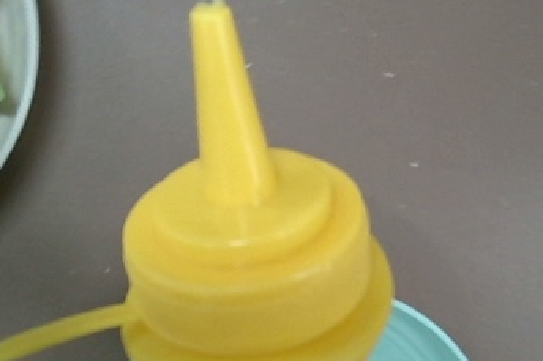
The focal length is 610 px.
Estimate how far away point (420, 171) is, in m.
0.31
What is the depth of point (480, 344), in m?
0.33
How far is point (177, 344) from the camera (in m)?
0.09
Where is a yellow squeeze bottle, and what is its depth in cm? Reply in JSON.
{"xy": [261, 294], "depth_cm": 8.5}
